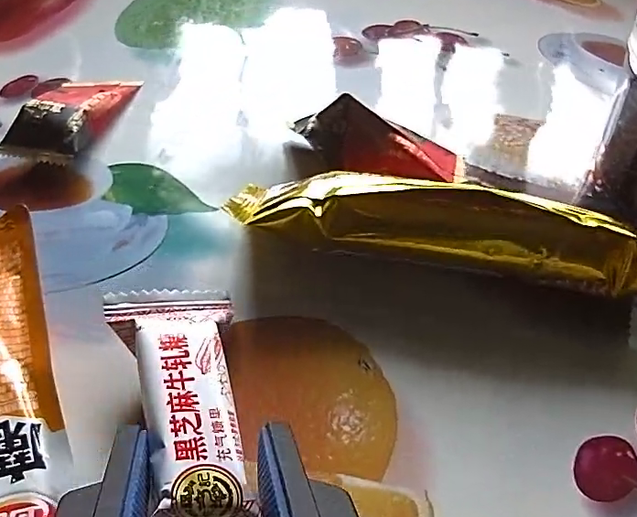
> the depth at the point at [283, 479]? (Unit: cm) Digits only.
9.4
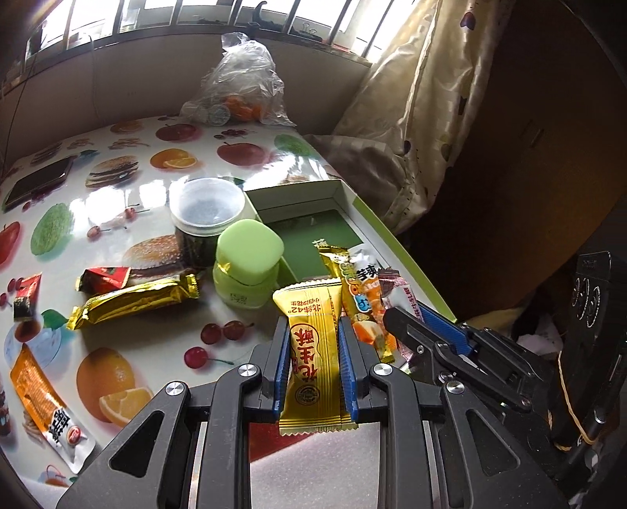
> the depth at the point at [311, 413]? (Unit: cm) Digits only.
9.5
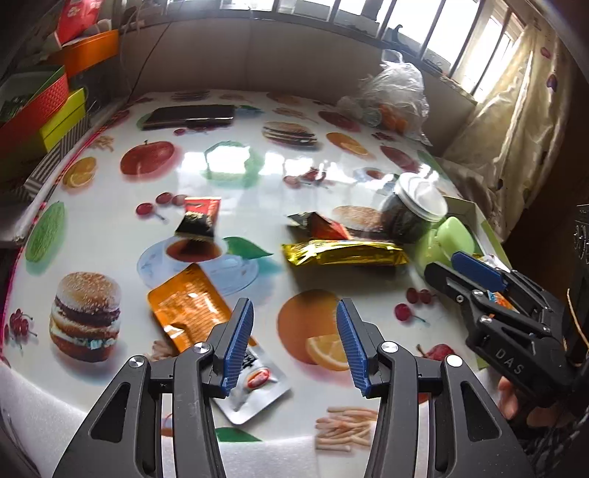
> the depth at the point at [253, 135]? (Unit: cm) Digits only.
31.6
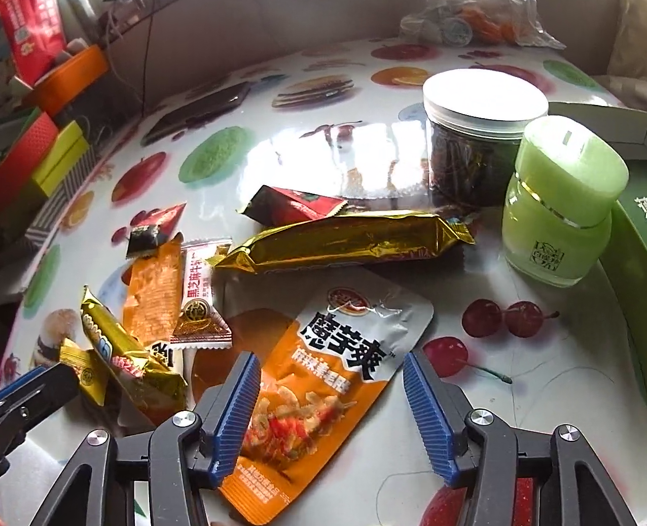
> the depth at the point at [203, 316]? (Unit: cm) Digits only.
14.4
